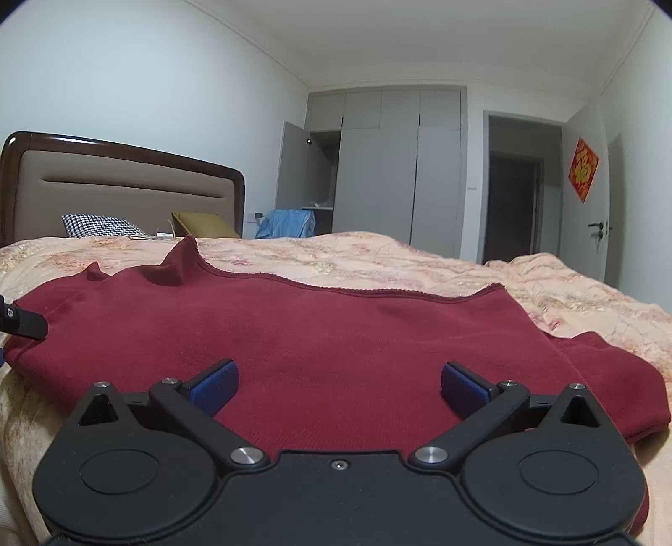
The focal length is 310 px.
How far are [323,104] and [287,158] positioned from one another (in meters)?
0.810

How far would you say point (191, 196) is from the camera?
1.863 meters

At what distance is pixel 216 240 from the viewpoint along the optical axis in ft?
3.701

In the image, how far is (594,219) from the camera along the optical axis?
173.1cm

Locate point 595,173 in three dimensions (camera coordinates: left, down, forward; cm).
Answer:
(-194.4, -87.0, 167.0)

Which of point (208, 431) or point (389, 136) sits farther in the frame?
point (389, 136)

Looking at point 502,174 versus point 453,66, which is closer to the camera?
point 453,66

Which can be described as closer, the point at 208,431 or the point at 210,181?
the point at 208,431

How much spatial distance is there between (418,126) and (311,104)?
1279mm

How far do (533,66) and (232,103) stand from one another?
112.83 inches

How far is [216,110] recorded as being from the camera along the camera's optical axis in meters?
2.132

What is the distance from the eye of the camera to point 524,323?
20.1 centimetres

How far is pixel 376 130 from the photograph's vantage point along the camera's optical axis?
2.931 m

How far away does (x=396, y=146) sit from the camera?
2875 mm

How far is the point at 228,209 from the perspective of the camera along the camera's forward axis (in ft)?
7.150

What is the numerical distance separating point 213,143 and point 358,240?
4.920 feet

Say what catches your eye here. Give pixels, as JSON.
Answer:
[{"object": "bed", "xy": [420, 256]}]

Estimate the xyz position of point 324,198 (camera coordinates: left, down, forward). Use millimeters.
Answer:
(177, -1100, 3747)
